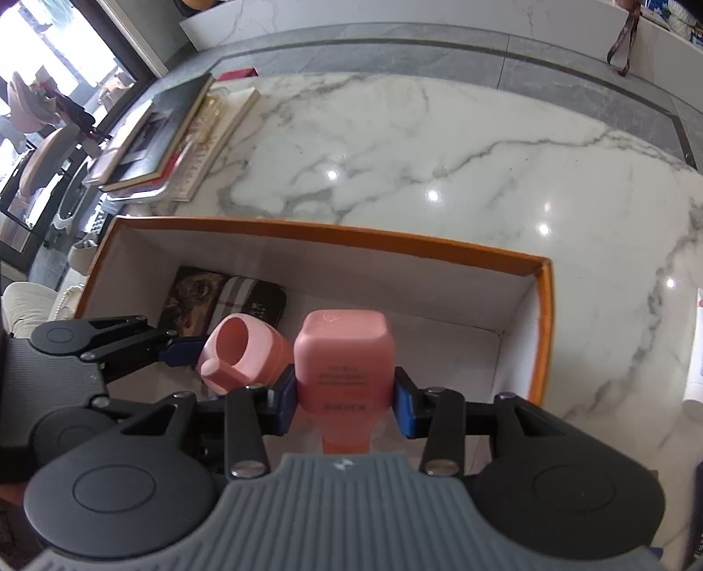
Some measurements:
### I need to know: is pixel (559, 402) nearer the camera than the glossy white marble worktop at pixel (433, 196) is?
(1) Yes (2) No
1

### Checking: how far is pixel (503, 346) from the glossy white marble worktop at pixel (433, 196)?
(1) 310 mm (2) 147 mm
2

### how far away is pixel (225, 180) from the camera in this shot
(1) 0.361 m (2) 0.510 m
1

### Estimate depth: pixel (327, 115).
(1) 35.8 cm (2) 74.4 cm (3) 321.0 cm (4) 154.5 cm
1

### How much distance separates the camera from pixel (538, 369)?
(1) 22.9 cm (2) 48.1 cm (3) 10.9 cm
3

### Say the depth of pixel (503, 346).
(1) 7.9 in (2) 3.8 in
1

